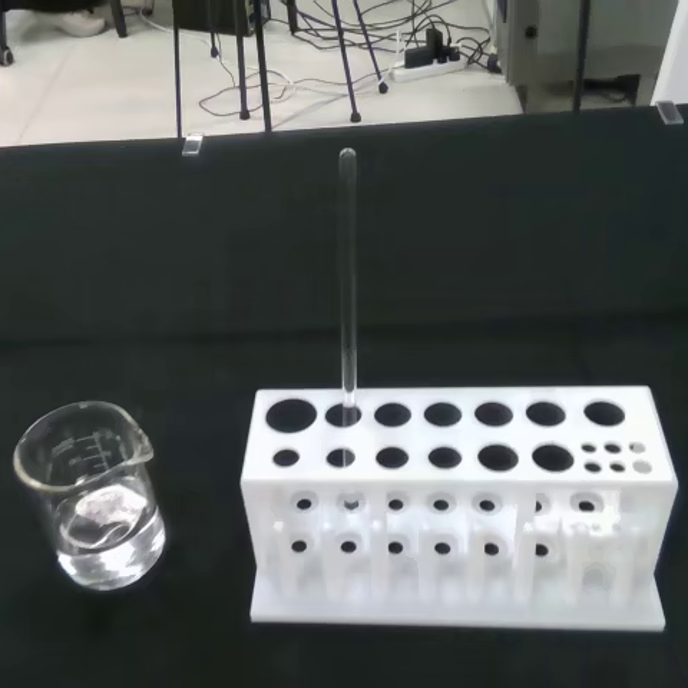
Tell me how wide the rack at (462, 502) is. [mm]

134 millimetres

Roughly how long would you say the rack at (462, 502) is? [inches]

9.0 inches

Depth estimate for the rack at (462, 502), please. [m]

0.482 metres

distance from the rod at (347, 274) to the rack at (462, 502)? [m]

0.140 metres

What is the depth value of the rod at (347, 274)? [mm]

467 millimetres

